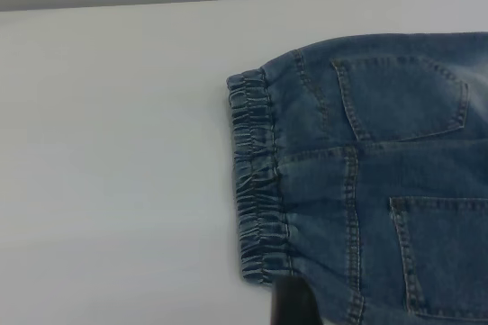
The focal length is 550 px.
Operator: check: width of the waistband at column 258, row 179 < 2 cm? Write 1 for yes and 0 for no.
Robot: 0
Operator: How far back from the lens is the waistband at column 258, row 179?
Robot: Approximately 50.7 cm.
